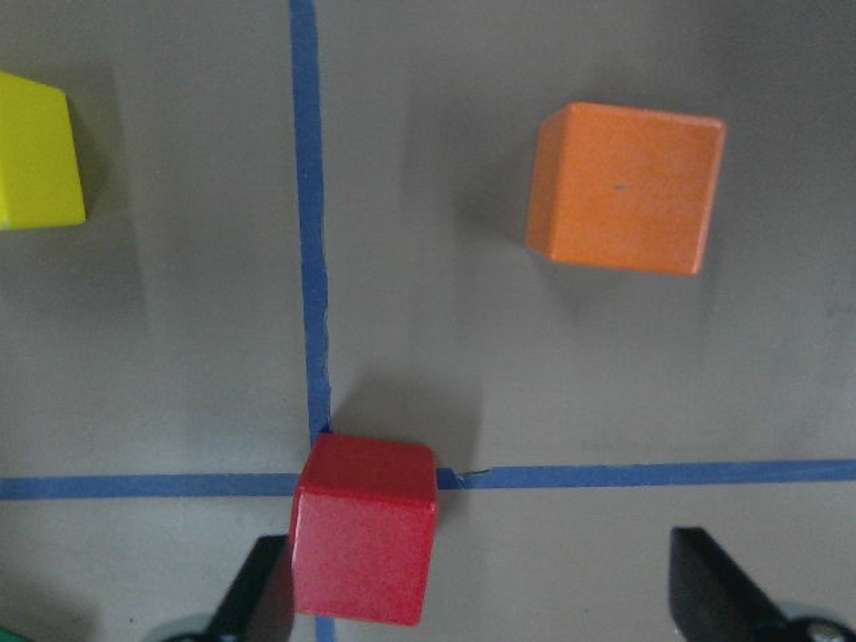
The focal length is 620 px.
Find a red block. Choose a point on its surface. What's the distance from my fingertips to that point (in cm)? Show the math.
Where the fingertips would meet: at (477, 546), depth ~ 16.0 cm
Red block: at (364, 508), depth ~ 21.1 cm
Ahead = object depth - fingertip depth = 21.1 - 16.0 = 5.1 cm
Right of the fingertips ~ -3.4 cm
Down from the fingertips ~ 0.5 cm
Total distance = sqrt(ahead**2 + right**2 + down**2) = sqrt(5.1**2 + (-3.4)**2 + 0.5**2) = 6.1 cm
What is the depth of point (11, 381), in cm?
25.2
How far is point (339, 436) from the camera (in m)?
0.256
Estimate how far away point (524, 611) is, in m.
0.276
